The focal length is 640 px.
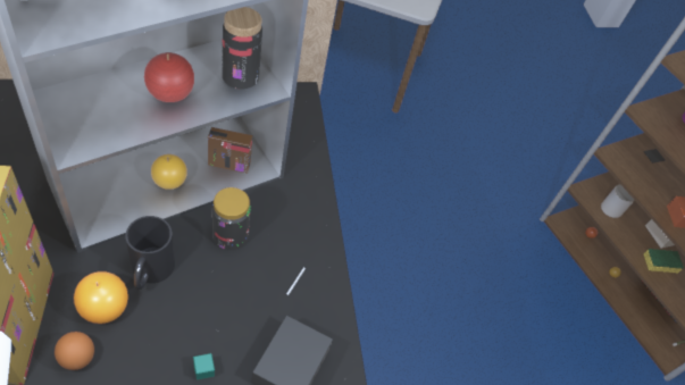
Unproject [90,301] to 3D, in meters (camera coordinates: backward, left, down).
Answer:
(-0.942, 0.382, 0.165)

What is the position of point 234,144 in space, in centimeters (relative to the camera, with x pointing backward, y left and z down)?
(-115.8, 19.6, -8.7)

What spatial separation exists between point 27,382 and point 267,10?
0.682m

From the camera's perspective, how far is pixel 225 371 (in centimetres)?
98.1

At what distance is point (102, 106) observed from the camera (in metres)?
0.986

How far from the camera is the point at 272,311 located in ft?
3.473

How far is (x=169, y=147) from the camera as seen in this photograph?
122.7 cm

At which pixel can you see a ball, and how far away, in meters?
[74,350], 0.906 meters

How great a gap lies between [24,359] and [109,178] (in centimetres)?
37.1

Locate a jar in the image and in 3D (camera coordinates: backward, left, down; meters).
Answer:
[241,48], at (-0.982, 0.155, -0.220)

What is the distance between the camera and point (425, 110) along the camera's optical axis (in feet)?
8.786

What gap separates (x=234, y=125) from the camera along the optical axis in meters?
1.288

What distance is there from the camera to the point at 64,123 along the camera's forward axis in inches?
37.52

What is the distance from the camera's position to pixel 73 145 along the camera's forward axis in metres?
0.930

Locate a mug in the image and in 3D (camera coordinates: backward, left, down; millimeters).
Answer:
[149, 240], at (-1071, 329, 81)

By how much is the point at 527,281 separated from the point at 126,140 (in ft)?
5.416
